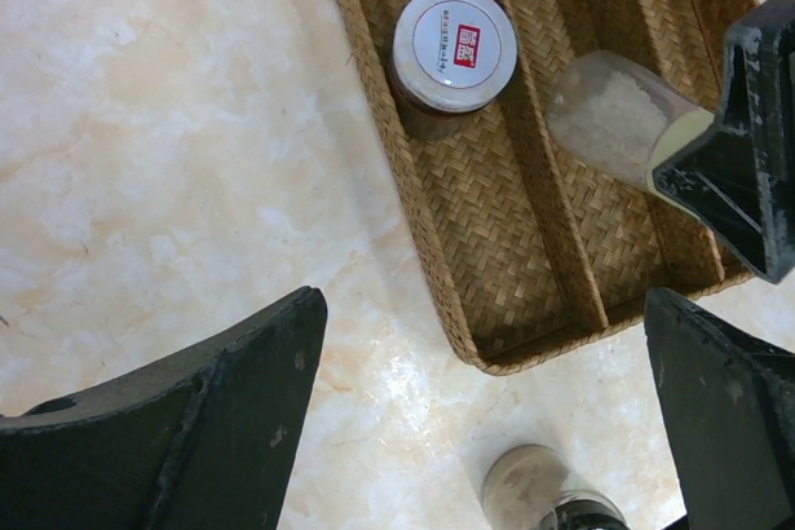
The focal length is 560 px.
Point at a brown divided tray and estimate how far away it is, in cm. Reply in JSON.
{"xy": [547, 244], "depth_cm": 37.7}
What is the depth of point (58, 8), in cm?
32.1
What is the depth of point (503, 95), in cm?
36.3
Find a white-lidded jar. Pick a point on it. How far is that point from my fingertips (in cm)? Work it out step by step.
Where the fingertips would meet: at (482, 301), depth ≈ 14.9 cm
White-lidded jar: at (455, 47), depth ≈ 27.5 cm
Forward = object depth - fingertip depth = 27.5 - 14.9 = 12.6 cm
Right of the fingertips ≈ -1.3 cm
Down from the fingertips ≈ -10.9 cm
Distance = √(forward² + right² + down²) = √(12.6² + (-1.3)² + (-10.9)²) = 16.7 cm
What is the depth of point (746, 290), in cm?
42.1
